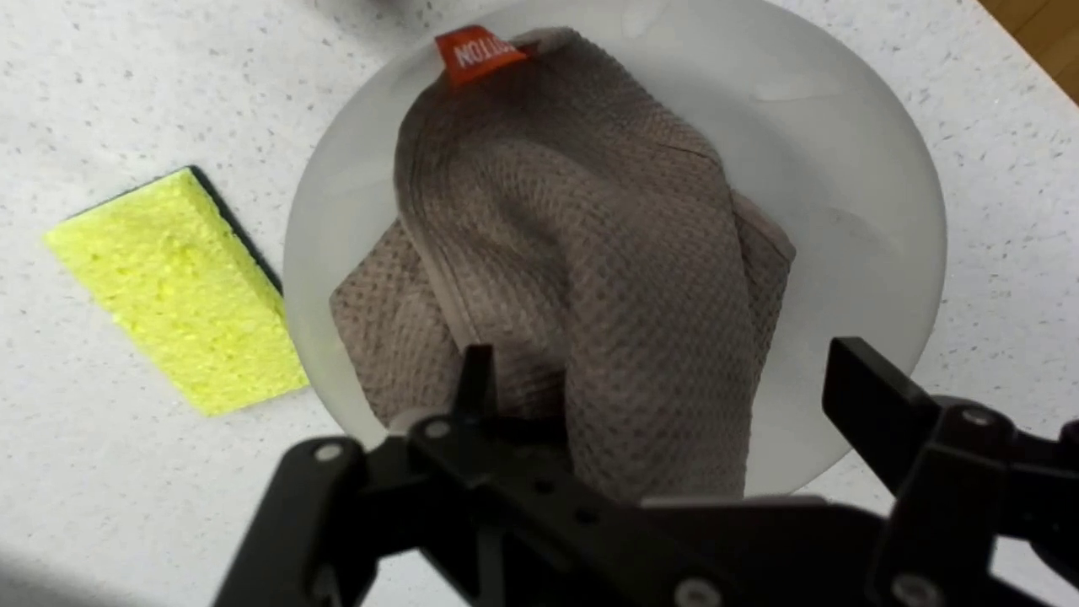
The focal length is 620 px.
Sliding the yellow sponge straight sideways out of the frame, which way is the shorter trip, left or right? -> left
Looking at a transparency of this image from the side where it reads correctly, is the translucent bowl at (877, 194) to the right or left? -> right
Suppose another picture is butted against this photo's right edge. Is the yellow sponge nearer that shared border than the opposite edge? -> no
